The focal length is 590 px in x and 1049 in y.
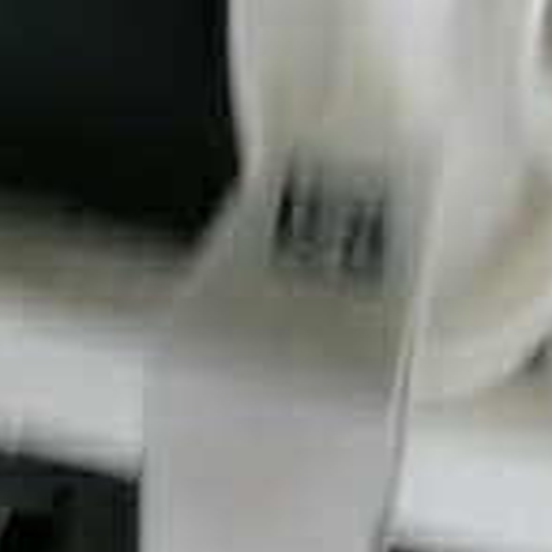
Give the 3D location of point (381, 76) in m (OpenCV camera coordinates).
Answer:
(0.028, -0.030, 0.155)

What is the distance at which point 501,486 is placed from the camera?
16.7cm

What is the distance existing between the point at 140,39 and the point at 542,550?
0.467 ft

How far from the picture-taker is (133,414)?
168 millimetres

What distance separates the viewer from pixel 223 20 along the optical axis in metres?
0.167

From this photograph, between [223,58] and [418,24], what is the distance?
0.182ft

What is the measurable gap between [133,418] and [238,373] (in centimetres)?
9.3

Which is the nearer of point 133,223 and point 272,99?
point 272,99

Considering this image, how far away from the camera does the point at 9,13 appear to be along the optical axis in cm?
17.2

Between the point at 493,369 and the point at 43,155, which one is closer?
the point at 493,369

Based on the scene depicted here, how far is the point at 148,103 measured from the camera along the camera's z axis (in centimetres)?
17.5

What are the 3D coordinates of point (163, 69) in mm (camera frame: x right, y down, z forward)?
(-33, -34, 172)

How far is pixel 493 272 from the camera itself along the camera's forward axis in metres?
0.162

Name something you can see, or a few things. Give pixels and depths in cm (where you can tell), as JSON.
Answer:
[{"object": "leg", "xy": [306, 343]}, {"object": "seat", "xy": [437, 43], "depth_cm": 15.2}]

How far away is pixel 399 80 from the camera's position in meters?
0.155

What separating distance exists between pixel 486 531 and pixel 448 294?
4.1 cm

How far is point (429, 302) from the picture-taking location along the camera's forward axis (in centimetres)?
16.5

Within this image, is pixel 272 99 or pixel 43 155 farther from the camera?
pixel 43 155
